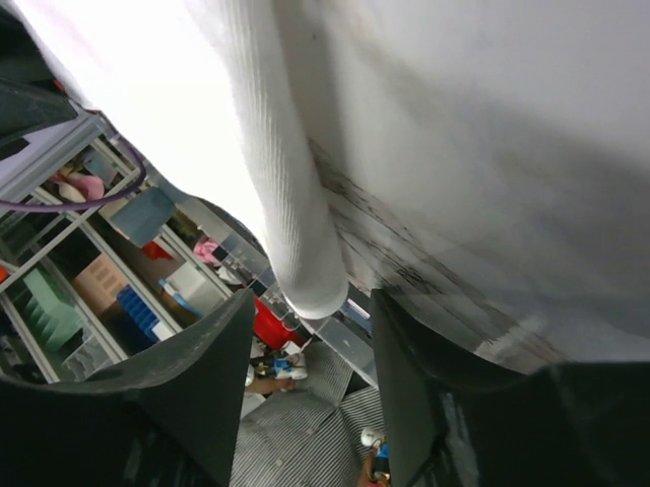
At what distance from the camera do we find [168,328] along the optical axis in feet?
7.144

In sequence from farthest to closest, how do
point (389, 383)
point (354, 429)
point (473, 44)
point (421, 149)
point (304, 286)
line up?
1. point (354, 429)
2. point (304, 286)
3. point (389, 383)
4. point (421, 149)
5. point (473, 44)

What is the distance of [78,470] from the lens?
0.050 m

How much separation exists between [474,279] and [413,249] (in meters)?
0.016

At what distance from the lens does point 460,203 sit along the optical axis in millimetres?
64

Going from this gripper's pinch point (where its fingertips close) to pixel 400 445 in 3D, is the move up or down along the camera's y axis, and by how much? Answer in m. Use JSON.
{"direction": "down", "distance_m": 0.026}

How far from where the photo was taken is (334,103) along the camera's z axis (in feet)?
0.226

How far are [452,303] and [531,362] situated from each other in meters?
0.023

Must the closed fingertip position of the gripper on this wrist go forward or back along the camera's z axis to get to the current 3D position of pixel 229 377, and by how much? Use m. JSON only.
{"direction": "back", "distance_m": 0.041}

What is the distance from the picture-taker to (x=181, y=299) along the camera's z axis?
86.30 inches

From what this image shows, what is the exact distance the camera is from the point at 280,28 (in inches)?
2.48

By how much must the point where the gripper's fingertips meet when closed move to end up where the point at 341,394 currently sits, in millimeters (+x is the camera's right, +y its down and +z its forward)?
(39, 333, 796)

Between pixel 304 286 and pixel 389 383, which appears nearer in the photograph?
pixel 389 383

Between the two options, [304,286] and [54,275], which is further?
[54,275]

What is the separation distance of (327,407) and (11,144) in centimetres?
78.6

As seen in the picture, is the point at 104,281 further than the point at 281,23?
Yes

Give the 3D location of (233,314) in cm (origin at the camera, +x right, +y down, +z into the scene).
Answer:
(-2.8, 2.0, 11.7)

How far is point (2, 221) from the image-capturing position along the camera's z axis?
255.5 centimetres

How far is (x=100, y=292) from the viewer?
2.381m

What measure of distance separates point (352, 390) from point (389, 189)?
94.5cm

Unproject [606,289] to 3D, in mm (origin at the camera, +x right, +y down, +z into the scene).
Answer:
(39, 6, 54)

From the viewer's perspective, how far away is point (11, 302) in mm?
2358

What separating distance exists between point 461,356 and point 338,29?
0.219 ft

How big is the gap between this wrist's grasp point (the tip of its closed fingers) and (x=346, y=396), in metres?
0.863

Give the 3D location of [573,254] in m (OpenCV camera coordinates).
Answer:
(0.033, 0.001, 0.054)

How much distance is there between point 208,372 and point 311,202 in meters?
0.048

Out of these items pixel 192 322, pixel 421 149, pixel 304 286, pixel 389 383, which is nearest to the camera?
pixel 421 149
